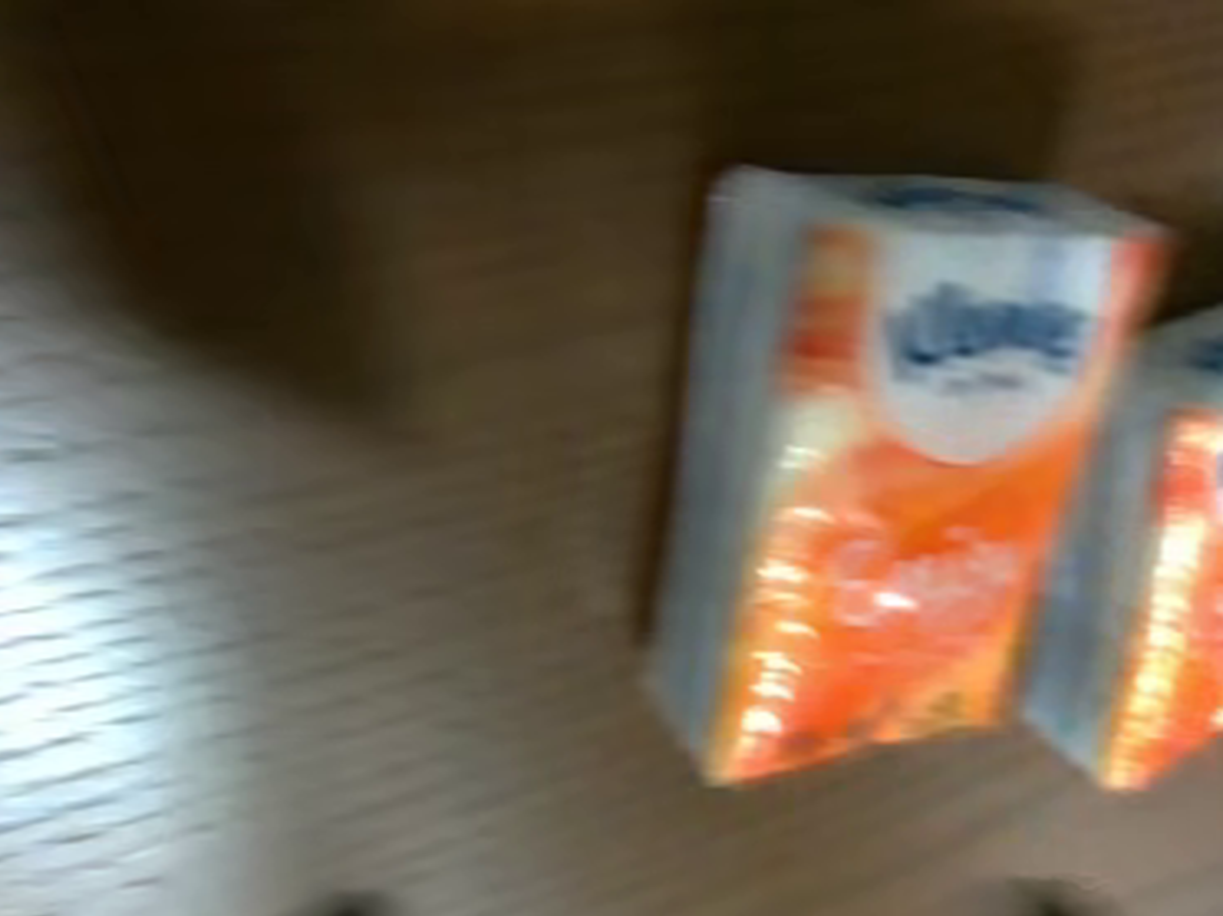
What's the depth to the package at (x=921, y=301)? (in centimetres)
12 centimetres
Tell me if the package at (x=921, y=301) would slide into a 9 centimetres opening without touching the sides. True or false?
True
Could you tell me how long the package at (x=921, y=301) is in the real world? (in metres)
0.07 metres
